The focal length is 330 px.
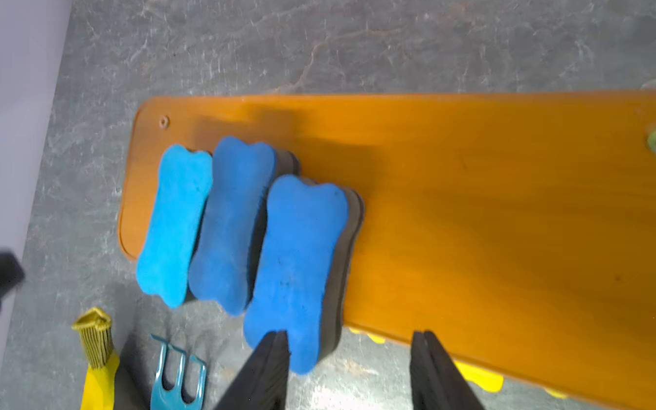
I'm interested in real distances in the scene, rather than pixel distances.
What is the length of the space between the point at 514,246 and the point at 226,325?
31.6 centimetres

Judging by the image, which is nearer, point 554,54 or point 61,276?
point 554,54

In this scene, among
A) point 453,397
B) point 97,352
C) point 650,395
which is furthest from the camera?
point 97,352

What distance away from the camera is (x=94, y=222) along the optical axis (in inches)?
18.70

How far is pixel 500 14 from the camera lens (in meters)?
0.247

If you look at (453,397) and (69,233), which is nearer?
(453,397)

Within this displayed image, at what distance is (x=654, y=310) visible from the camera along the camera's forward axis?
102 mm

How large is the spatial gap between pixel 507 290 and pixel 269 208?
96 millimetres

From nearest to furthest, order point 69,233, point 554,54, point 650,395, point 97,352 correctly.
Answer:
1. point 650,395
2. point 554,54
3. point 97,352
4. point 69,233

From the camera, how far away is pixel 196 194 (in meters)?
0.156

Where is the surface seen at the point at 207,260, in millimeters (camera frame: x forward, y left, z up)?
(150, 52, -21)

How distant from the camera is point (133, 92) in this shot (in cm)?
45.0

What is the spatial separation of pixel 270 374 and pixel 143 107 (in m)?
0.191

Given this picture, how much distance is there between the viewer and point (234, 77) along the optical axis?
1.213 feet

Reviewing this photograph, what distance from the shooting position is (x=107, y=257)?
45.8cm

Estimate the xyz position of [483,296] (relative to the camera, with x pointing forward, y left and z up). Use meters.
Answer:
(0.124, -0.058, -0.031)

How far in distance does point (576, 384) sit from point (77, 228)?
1.898ft

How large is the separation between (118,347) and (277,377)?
44.2 centimetres

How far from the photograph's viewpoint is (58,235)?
1.681 ft

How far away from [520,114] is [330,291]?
9.6 centimetres

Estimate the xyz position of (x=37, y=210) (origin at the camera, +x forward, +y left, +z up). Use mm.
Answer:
(540, 447, -4)

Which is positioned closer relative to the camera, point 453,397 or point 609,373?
point 453,397

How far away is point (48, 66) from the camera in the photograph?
1.757 ft
